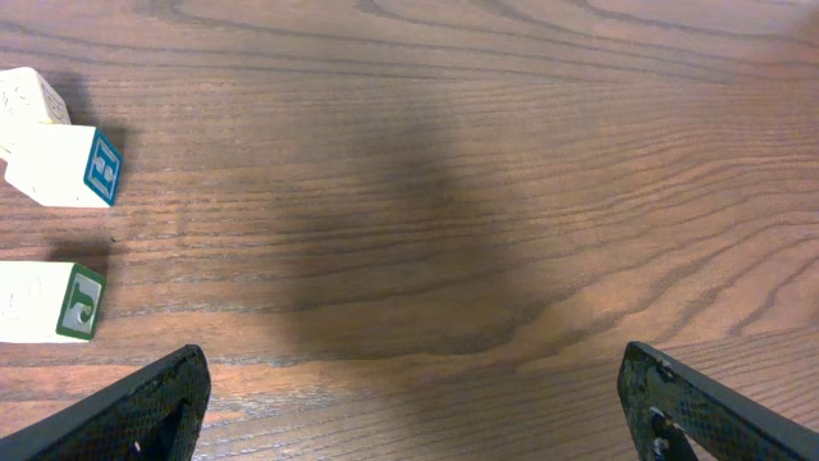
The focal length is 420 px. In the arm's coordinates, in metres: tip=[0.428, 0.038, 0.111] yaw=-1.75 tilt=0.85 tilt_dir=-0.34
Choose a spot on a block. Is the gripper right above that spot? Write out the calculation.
Block: pixel (49, 290)
Where the gripper would land: (362, 395)
Error right in the picture: about -0.134 m
Error up in the picture: about 0.037 m
Picture right, in the arm's axes = (cos(yaw), sin(yaw)) = (cos(-1.75), sin(-1.75)) = (-0.178, -0.984)
Picture up, in the arm's axes = (-sin(yaw), cos(yaw)) = (0.984, -0.178)
Move = error right * picture right + error up * picture up = -0.134 * (-0.178, -0.984) + 0.037 * (0.984, -0.178) = (0.060, 0.125) m
Target = tip + move = (0.428, 0.038) + (0.060, 0.125) = (0.488, 0.163) m
Length of the move = sqrt(0.060^2 + 0.125^2) = 0.139 m
Lined up (within 0.02 m)? 0.139 >= 0.02, so no
